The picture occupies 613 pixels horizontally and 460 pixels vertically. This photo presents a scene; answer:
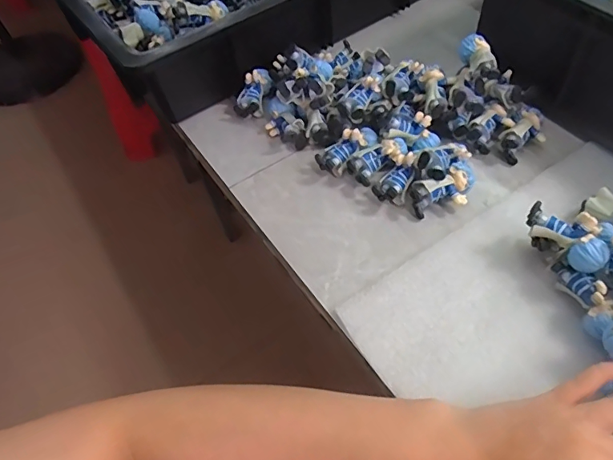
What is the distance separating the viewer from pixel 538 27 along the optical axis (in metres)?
0.422

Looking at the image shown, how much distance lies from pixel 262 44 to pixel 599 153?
356 mm

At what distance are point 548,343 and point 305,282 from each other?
189 mm

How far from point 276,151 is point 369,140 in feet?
0.319

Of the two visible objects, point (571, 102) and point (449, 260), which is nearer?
point (449, 260)

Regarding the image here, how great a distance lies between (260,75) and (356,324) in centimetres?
29.4

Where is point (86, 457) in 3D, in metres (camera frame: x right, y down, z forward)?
(-0.115, 0.120, 0.254)

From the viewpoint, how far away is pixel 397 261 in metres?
0.384

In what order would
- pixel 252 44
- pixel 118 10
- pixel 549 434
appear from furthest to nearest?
pixel 118 10, pixel 252 44, pixel 549 434

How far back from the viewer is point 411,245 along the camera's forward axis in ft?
1.286

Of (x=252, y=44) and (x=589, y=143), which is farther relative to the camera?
(x=252, y=44)

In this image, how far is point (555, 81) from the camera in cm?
42.9

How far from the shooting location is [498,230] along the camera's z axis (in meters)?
0.387

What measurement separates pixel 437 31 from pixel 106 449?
59.9 cm

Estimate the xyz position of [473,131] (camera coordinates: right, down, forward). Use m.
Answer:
(0.163, -0.095, 0.440)

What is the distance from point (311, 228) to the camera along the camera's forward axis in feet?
1.352

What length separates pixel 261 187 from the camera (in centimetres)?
44.7

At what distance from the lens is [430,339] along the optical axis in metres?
0.338

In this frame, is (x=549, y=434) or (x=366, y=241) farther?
(x=366, y=241)

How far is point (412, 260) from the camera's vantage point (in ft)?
1.249

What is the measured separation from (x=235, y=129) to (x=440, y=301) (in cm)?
28.5

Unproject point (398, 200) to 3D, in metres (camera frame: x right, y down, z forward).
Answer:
(0.083, -0.026, 0.410)

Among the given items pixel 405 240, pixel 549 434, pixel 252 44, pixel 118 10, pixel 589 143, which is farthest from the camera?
pixel 118 10
